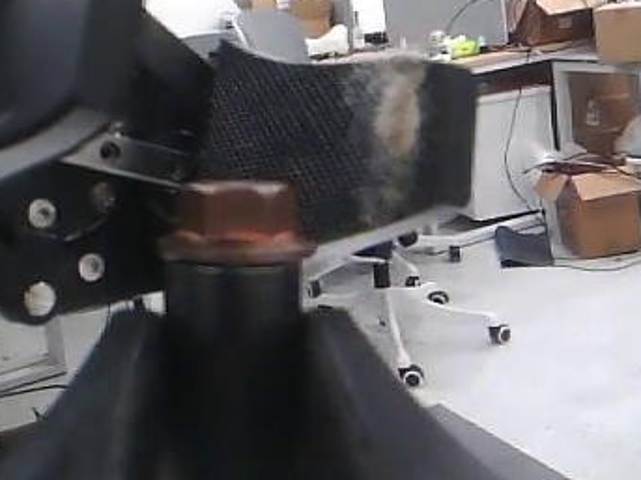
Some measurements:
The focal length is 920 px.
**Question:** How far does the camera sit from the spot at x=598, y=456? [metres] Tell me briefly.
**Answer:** The spot at x=598, y=456 is at a depth of 2.10m.

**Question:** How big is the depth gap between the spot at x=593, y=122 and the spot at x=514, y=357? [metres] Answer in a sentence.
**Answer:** Relative to the spot at x=514, y=357, the spot at x=593, y=122 is further back by 1.00m.

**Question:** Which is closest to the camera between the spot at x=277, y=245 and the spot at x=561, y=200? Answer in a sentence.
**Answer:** Comparing the spot at x=277, y=245 with the spot at x=561, y=200, the nearer to the camera is the spot at x=277, y=245.

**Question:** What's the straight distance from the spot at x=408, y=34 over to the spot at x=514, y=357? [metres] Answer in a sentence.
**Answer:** A straight line from the spot at x=408, y=34 to the spot at x=514, y=357 would be 1.63m long.

